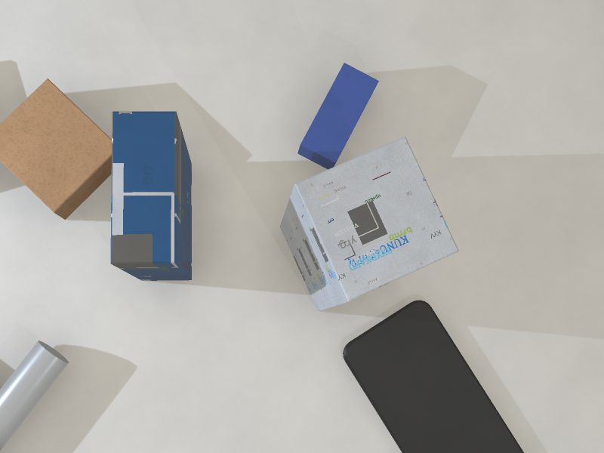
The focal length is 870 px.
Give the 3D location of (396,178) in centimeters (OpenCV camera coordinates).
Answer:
(5.2, -2.6, 47.4)

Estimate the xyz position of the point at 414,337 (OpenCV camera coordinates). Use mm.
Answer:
(83, 82, 645)

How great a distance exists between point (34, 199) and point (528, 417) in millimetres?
402

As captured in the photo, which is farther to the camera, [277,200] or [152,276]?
[277,200]

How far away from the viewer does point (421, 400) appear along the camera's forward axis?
0.640 m

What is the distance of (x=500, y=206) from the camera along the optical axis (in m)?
0.671

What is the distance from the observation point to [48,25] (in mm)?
664

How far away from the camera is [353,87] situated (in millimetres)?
641

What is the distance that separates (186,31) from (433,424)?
0.350 meters

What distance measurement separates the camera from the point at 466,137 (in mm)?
675

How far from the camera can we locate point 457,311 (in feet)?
2.160

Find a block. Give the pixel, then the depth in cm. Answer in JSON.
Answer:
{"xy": [337, 116], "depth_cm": 63.8}

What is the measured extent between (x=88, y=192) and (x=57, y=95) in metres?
0.074

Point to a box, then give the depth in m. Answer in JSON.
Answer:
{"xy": [150, 196], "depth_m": 0.495}

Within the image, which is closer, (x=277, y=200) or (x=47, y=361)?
(x=47, y=361)

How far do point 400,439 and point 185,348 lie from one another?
6.71 inches

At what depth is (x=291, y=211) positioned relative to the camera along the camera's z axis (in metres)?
0.541

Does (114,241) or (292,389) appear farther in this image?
(292,389)

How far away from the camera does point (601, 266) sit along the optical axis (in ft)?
2.199
